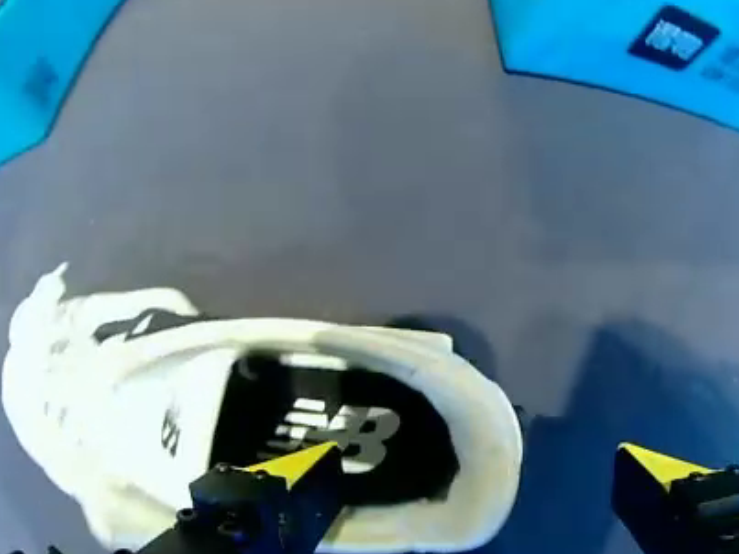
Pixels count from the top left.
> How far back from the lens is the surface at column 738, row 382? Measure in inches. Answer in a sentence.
The distance between the lens and the surface at column 738, row 382 is 6.8 inches.
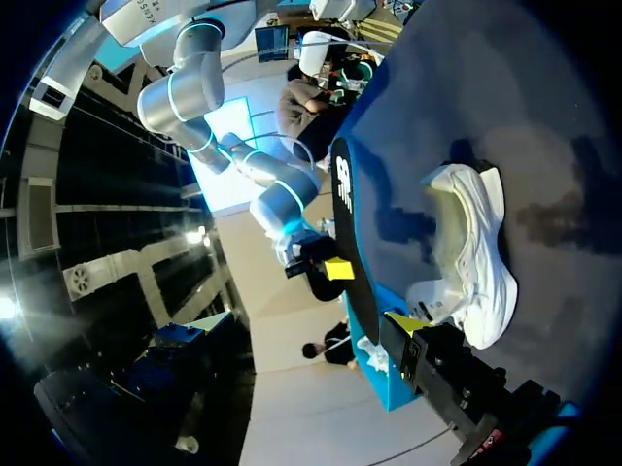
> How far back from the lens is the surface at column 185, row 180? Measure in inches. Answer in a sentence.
The distance between the lens and the surface at column 185, row 180 is 215.3 inches.
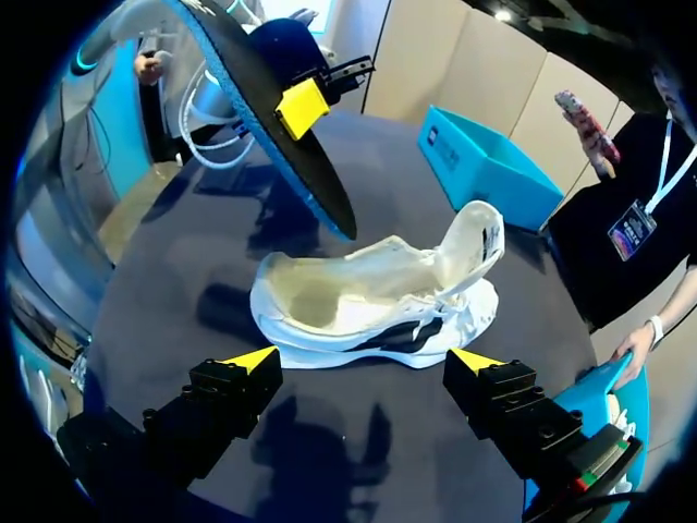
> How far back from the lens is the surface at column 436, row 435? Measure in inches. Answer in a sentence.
The distance between the lens and the surface at column 436, row 435 is 7.8 inches.
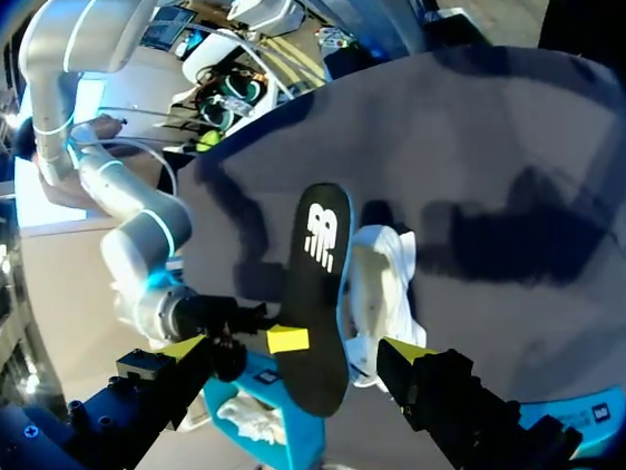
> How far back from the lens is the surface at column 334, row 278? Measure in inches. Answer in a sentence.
The distance between the lens and the surface at column 334, row 278 is 8.1 inches.
